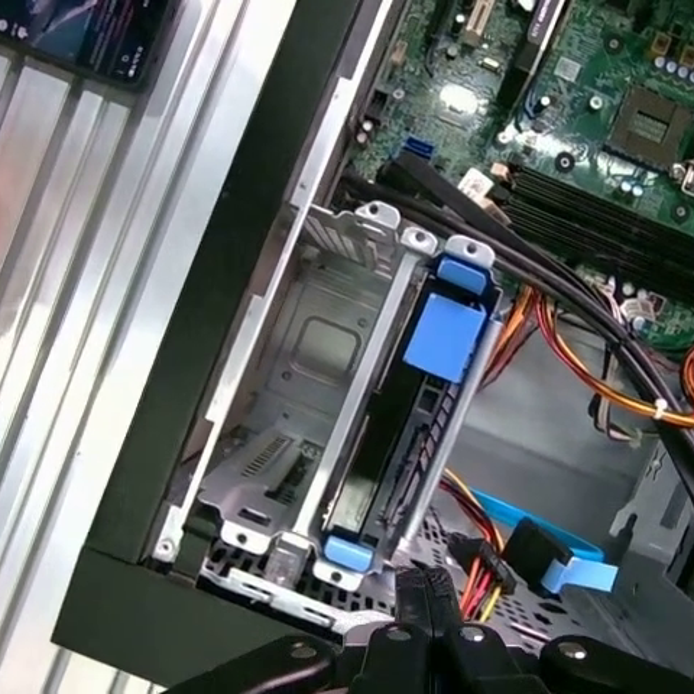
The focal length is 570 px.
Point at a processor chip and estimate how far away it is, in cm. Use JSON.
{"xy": [651, 126], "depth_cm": 33.3}
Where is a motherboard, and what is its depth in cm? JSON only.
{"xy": [589, 126], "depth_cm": 33.3}
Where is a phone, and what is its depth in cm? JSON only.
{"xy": [104, 39], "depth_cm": 33.6}
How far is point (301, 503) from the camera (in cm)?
21.0
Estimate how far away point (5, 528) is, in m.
0.359
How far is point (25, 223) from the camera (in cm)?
35.2
